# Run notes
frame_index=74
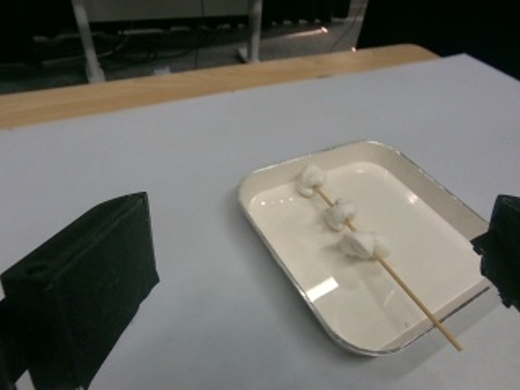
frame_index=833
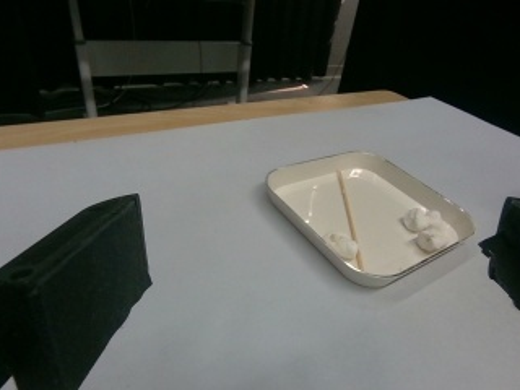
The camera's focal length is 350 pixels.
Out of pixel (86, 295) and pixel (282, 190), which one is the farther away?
Between pixel (86, 295) and pixel (282, 190), the more distant from the lens is pixel (282, 190).
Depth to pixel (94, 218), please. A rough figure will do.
In this image, the depth of pixel (94, 218) is roughly 8 centimetres.
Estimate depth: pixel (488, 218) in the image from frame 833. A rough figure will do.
Pixel (488, 218) in the image from frame 833 lies at roughly 34 centimetres from the camera.
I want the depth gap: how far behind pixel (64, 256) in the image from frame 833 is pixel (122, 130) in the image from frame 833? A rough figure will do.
Relative to pixel (64, 256) in the image from frame 833, pixel (122, 130) in the image from frame 833 is further back by 37 centimetres.
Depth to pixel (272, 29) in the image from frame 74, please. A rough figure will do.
Along the camera's viewing axis, pixel (272, 29) in the image from frame 74 is 221 centimetres out.
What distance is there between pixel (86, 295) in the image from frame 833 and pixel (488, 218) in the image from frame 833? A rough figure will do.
A straight line from pixel (86, 295) in the image from frame 833 to pixel (488, 218) in the image from frame 833 would be 37 centimetres long.
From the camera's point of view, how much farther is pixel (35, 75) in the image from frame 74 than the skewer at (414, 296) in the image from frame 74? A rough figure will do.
The camera's distance to pixel (35, 75) in the image from frame 74 is greater than its distance to the skewer at (414, 296) in the image from frame 74 by 135 centimetres.
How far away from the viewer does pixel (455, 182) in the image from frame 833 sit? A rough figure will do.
The distance between the lens and pixel (455, 182) in the image from frame 833 is 39 centimetres.
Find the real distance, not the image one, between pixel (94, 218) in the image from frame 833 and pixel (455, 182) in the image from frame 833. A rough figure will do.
Pixel (94, 218) in the image from frame 833 and pixel (455, 182) in the image from frame 833 are 40 centimetres apart.
